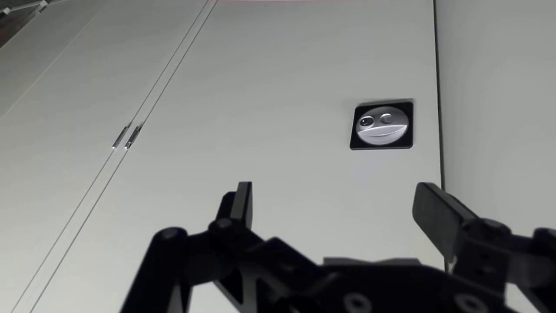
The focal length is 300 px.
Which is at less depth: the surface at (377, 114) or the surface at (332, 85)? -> the surface at (377, 114)
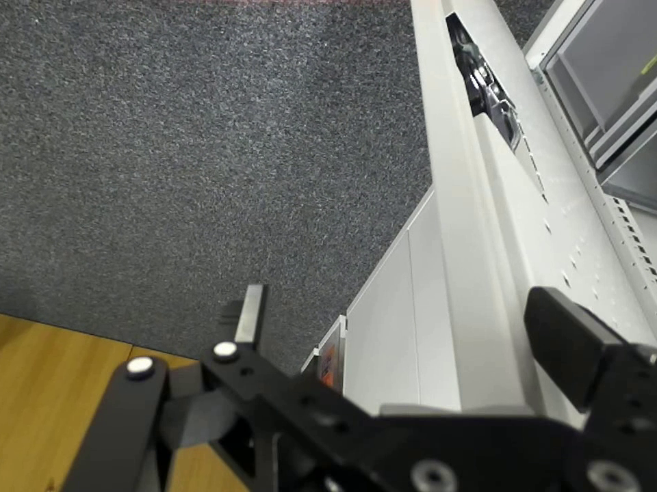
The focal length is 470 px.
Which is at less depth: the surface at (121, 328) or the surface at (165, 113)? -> the surface at (165, 113)
